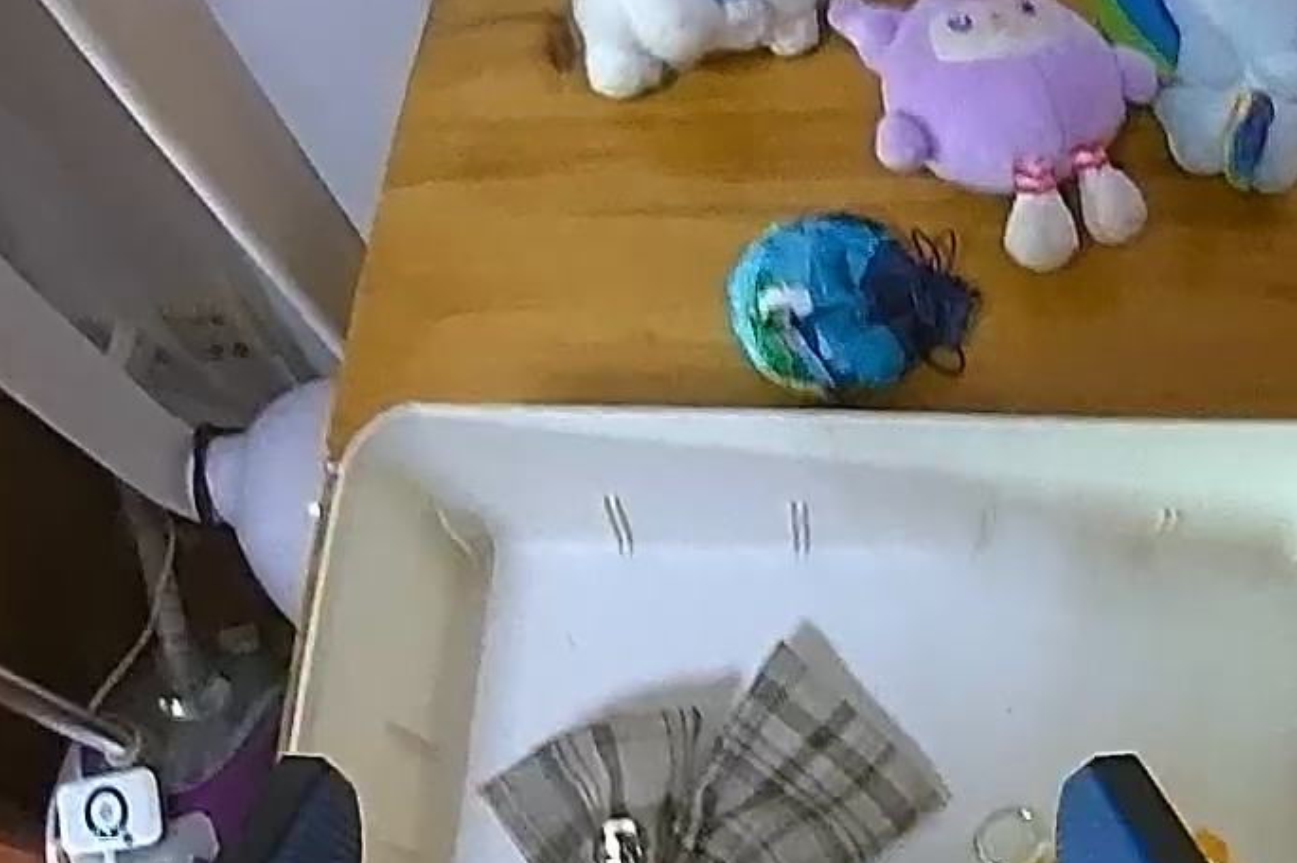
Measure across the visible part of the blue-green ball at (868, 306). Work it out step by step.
Actual size ≈ 8.6 cm
Edges: (726, 306), (977, 306)
Size in pixels = 977 - 726 = 251 px
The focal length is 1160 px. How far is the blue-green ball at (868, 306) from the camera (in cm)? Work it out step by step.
Depth = focal length * actual size / size in pixels = 1160 * 8.6 / 251 = 39.7 cm
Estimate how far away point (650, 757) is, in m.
0.32
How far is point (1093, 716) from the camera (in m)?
0.33
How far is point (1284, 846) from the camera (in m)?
0.31
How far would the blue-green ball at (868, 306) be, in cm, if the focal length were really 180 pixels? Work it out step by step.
Depth = focal length * actual size / size in pixels = 180 * 8.6 / 251 = 6.2 cm
